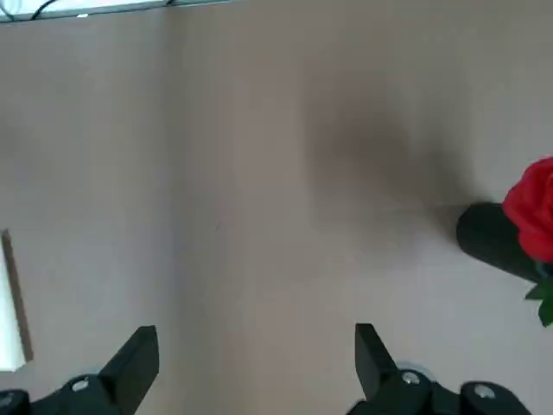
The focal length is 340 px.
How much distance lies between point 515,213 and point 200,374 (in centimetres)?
56.1

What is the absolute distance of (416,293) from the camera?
0.571m

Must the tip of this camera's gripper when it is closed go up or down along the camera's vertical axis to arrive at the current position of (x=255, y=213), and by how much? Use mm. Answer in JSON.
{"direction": "up", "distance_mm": 47}

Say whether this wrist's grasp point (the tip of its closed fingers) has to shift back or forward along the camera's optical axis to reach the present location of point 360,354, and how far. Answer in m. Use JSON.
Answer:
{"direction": "back", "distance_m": 0.024}

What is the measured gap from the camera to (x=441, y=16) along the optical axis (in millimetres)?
541

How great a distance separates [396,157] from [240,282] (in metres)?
0.342

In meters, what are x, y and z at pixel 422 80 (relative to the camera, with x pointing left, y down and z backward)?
(-0.239, -0.212, -0.549)

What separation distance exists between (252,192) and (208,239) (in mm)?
115

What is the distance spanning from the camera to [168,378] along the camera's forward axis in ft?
2.000

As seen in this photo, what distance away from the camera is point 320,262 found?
1.898ft

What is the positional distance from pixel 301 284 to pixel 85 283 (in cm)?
39.3

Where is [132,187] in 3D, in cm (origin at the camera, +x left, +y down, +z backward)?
(25.8, -3.9, -59.2)

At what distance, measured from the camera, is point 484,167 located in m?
0.551

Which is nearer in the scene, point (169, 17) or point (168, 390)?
point (169, 17)

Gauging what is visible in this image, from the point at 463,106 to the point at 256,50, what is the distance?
1.173 ft

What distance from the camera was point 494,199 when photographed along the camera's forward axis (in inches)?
21.75

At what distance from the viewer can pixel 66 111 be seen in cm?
59.3

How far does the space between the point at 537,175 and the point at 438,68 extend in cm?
35.5

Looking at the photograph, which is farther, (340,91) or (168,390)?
(168,390)

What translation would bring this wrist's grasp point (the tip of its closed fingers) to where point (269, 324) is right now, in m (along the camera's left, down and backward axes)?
(0.007, 0.150, -0.436)

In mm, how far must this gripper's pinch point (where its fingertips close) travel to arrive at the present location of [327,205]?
431

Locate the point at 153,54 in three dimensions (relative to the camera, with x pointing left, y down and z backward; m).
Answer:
(0.216, -0.269, -0.576)

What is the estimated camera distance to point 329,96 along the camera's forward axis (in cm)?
56.1

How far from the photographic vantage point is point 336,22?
1.815ft
